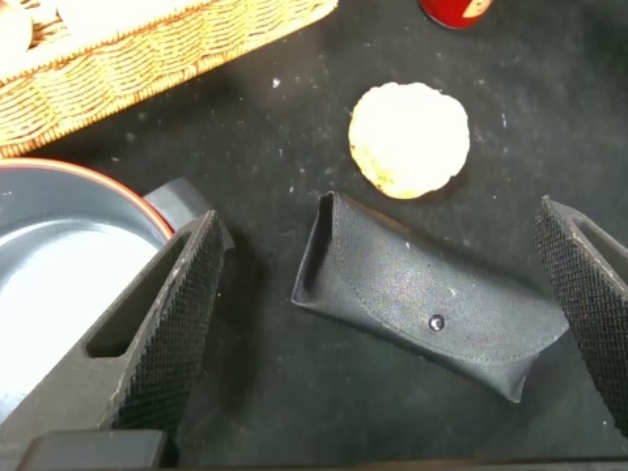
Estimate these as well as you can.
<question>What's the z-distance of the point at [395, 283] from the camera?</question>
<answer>About 23.9 cm</answer>
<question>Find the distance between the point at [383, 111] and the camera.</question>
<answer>About 25.8 cm</answer>
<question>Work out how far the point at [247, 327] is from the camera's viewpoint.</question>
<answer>About 25.4 cm</answer>
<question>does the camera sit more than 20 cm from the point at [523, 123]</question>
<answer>Yes</answer>
